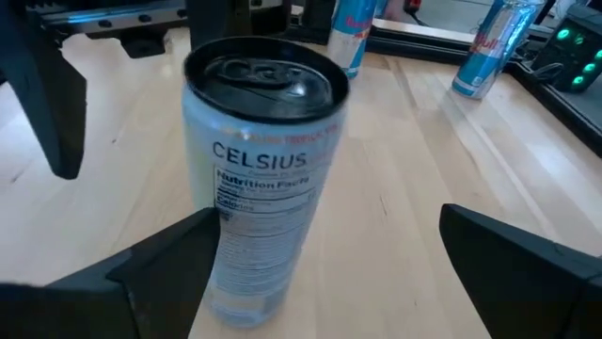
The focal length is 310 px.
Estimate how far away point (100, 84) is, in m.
0.346
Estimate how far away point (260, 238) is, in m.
0.119
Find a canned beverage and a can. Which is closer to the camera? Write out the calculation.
Canned beverage: at (266, 88), depth ≈ 9.6 cm
Can: at (348, 22), depth ≈ 38.3 cm
Comparison: 9.6 < 38.3
Closer to the camera: canned beverage
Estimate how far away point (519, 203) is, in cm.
30.3
